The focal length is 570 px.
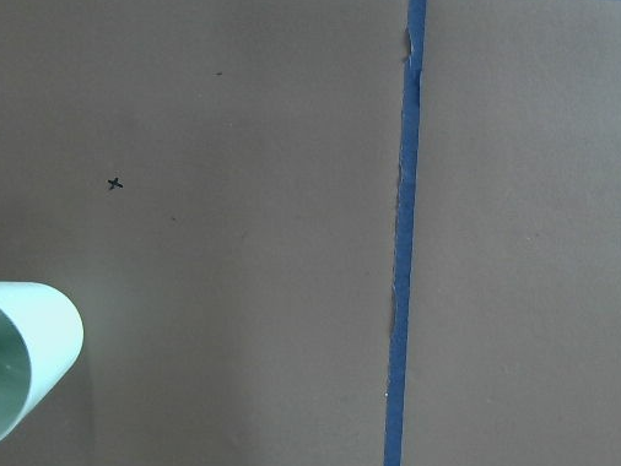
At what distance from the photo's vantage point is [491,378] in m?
0.331

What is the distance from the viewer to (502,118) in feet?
1.070

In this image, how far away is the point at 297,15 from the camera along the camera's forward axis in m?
0.323

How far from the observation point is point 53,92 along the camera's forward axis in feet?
1.063

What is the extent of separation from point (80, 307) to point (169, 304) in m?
0.050

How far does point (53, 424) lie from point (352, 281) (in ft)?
0.626

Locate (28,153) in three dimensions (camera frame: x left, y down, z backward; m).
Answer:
(0.156, -0.044, -0.325)

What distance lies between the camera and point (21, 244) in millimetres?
327

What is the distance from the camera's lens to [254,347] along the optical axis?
1.081ft

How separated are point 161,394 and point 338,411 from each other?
103 millimetres

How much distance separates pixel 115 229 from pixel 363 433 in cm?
18.6

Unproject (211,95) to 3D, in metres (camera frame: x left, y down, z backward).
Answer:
(0.055, -0.077, -0.325)

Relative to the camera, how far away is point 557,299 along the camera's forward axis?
33.0cm

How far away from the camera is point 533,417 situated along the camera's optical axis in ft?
1.090

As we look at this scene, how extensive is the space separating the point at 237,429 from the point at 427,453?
0.114 metres

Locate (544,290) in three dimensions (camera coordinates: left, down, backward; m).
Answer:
(-0.139, 0.034, -0.330)

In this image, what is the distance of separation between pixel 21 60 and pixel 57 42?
2.2cm

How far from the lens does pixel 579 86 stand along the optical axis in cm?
32.6
